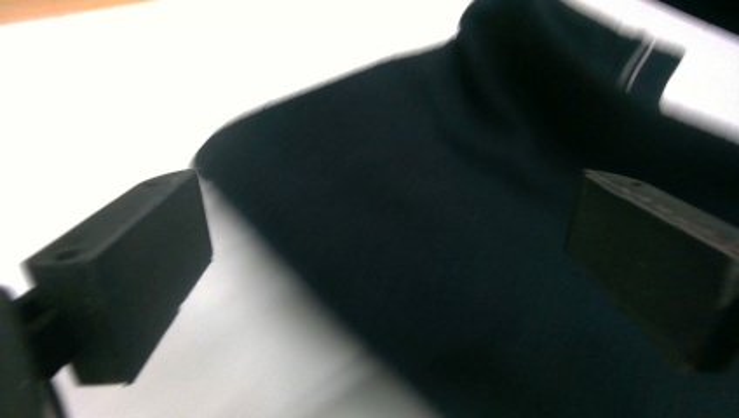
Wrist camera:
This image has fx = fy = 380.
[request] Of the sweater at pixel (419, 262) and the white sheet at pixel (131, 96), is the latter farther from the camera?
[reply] Yes
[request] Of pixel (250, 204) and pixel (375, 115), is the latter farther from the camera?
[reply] Yes
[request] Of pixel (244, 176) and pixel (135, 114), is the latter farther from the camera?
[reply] Yes
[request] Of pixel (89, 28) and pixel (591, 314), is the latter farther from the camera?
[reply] No
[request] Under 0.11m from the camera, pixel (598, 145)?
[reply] No
